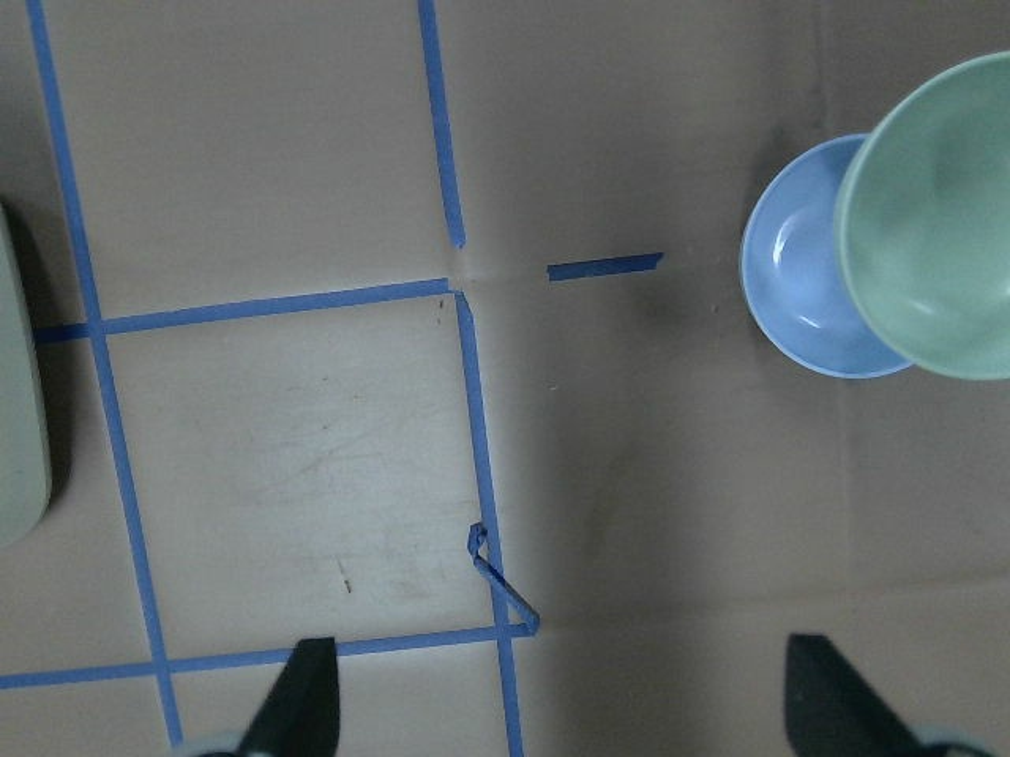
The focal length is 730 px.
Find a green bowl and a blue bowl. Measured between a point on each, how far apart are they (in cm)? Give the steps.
Green bowl: pixel (923, 196), depth: about 37.0 cm
Blue bowl: pixel (800, 306), depth: about 45.8 cm
Offset in the image plane: about 5.5 cm
Depth offset = 45.8 - 37.0 = 8.8 cm
Straight-line distance = sqrt(offset in the image plane^2 + depth offset^2) = sqrt(5.5^2 + 8.8^2) = 10.4 cm
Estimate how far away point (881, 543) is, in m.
0.491
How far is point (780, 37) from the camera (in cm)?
44.6
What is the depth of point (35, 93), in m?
0.455
